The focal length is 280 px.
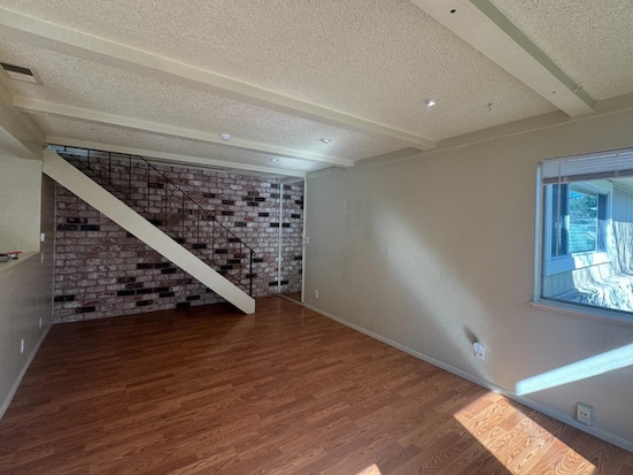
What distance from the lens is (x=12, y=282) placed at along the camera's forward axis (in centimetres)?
245

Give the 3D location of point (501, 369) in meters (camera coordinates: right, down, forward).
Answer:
(1.68, 1.19, 2.61)

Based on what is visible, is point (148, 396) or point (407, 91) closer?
point (407, 91)

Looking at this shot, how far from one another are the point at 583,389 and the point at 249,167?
452 cm

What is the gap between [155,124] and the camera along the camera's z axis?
269 cm

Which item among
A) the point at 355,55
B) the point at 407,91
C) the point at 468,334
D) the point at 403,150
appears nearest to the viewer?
the point at 355,55

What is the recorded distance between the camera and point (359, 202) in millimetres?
4147

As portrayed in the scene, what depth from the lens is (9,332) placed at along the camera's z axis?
8.02 ft

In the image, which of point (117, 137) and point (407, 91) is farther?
point (117, 137)

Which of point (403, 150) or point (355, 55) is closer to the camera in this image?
point (355, 55)

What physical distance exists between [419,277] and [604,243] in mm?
1586

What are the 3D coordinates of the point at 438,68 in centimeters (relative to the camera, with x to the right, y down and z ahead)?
(72, -100, 163)

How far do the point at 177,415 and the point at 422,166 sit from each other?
3.33 meters

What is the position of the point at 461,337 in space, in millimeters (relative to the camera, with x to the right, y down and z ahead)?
(1468, 1003, 2901)

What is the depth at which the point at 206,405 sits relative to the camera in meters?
2.42

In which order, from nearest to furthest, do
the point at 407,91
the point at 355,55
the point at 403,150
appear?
the point at 355,55 < the point at 407,91 < the point at 403,150

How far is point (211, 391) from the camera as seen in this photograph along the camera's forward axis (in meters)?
2.61

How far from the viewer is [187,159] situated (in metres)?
4.01

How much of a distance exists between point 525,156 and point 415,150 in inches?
45.7

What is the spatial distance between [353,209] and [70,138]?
3612 millimetres

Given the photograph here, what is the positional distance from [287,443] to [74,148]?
15.6 feet

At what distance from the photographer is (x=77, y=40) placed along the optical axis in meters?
1.40

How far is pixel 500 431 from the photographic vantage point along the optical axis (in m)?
2.15
